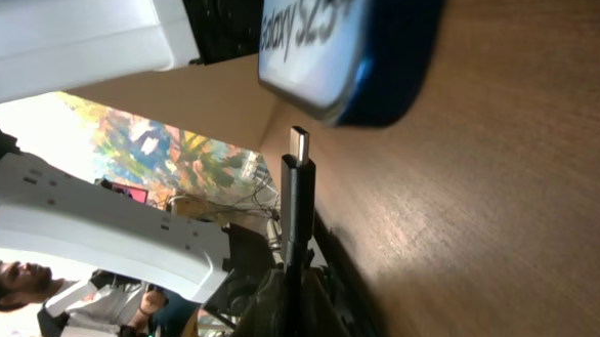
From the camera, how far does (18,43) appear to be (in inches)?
7.27

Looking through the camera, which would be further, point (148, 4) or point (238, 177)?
point (238, 177)

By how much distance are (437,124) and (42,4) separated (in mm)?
334

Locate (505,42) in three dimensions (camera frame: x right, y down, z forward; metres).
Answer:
(0.187, -0.115, 0.300)

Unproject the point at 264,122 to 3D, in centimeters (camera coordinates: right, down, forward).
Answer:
(-9.3, -12.2, 87.5)

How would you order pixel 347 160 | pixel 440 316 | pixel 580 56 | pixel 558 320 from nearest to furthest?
1. pixel 558 320
2. pixel 580 56
3. pixel 440 316
4. pixel 347 160

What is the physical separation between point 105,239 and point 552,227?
33.3 centimetres

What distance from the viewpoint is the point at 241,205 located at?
2.842 metres

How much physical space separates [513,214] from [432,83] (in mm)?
174

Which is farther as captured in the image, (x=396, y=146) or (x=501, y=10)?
(x=396, y=146)

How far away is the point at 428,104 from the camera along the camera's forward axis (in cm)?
36.7

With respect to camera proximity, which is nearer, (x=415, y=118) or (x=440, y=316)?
(x=440, y=316)

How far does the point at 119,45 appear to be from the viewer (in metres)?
0.195

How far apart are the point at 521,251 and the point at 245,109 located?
27.48 inches

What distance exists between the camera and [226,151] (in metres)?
2.636

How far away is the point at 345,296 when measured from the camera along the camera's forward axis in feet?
1.261

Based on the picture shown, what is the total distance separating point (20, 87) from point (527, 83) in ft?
1.195

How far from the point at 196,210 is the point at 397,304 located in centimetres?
251.5

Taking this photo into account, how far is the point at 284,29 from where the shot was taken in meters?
0.066

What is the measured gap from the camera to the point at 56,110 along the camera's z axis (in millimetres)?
2215

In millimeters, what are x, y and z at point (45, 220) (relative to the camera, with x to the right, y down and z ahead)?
(-191, 39, 245)

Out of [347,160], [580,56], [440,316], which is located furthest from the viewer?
[347,160]

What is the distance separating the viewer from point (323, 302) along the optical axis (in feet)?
0.235
